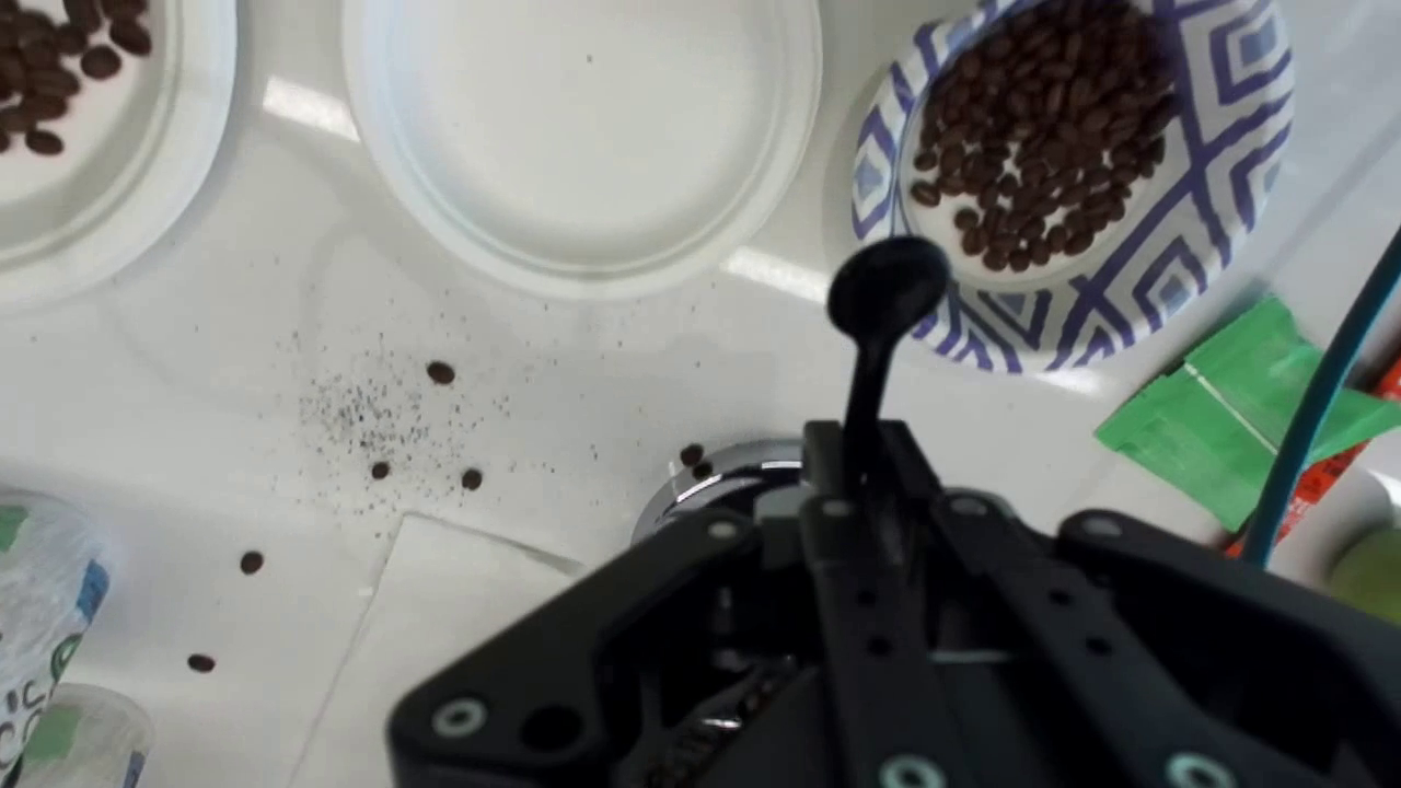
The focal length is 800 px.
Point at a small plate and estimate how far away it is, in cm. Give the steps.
Position in the image: (592, 131)
Endpoints: (368, 150), (805, 150)
Size in the image = 805 - 368 = 437 px
True size ≈ 14.4 cm
Depth = focal length · true size / size in the image = 800 · 14.4 / 437 = 26.4 cm
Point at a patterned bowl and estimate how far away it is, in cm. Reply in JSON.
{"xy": [1041, 131], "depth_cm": 29.0}
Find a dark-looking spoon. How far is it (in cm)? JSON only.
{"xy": [889, 288], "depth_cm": 14.2}
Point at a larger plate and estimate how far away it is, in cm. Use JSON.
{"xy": [45, 76], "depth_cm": 24.5}
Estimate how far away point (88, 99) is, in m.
0.252
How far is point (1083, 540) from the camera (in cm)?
11.8
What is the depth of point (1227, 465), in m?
0.363
